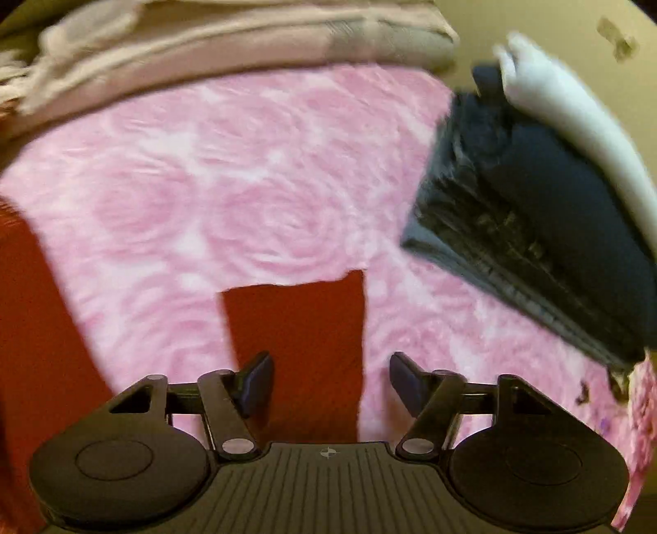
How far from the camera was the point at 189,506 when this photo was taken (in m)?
0.04

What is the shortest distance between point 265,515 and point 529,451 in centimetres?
5.4

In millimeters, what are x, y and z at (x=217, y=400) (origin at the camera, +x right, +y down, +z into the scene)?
(-30, 32, 77)

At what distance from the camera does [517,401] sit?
0.239 feet

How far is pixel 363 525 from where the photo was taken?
3.6cm

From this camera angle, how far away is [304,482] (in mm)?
47

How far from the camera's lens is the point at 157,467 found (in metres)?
0.04

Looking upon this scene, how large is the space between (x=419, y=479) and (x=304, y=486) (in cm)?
2.1

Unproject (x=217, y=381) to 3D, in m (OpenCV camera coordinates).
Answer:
(-0.034, 0.031, 0.088)

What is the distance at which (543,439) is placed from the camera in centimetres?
4.9

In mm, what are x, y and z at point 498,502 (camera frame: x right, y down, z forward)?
(29, 38, 36)

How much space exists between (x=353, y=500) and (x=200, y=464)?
1.19 inches

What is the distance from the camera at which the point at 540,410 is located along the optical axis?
0.06m

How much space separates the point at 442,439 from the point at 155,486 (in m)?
0.06

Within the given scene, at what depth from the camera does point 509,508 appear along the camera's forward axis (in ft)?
0.11

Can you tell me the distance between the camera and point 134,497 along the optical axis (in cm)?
3.5

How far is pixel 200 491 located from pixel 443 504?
0.04 metres
